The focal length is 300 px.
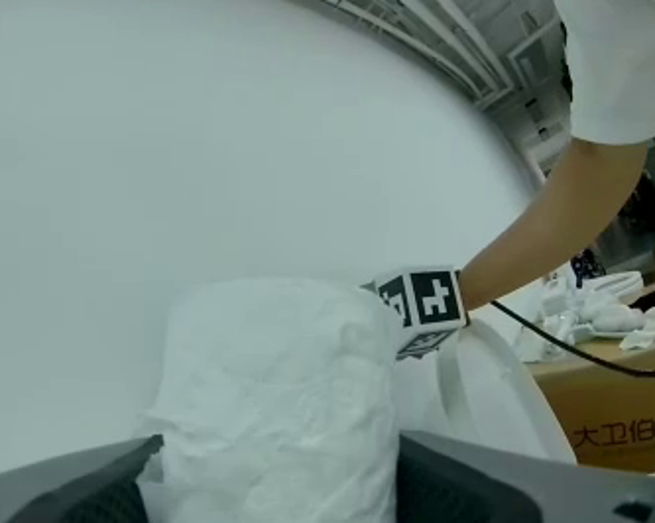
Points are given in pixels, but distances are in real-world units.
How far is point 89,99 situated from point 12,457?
58.5 cm

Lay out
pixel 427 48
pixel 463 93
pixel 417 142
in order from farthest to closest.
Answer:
pixel 463 93 > pixel 427 48 > pixel 417 142

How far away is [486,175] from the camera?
1724 millimetres

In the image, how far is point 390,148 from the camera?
1.006 meters

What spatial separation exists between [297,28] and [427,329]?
1273 millimetres

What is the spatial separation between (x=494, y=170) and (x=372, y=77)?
117.9 centimetres

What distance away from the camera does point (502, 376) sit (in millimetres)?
628

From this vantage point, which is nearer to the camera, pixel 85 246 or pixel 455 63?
pixel 85 246

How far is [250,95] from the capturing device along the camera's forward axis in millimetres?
680

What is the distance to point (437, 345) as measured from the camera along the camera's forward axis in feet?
1.108

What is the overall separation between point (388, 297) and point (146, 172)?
425 millimetres

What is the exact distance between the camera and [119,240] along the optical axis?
1.191 feet

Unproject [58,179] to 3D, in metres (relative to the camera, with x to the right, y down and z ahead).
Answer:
(-0.391, -0.137, 0.330)

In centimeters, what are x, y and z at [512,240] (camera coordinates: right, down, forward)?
(20.7, -2.6, 32.0)

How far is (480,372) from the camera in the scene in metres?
0.586

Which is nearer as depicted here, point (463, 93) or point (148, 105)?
point (148, 105)

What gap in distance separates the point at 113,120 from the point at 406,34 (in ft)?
7.004

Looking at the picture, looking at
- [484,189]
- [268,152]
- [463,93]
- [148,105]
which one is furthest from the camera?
[463,93]

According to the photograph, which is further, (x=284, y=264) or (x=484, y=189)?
(x=484, y=189)

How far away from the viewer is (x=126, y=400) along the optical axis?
0.291 meters

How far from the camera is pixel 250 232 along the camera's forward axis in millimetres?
519

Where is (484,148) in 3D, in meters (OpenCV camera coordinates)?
(1.114, -0.798, 2.013)

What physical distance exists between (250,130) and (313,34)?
820 millimetres
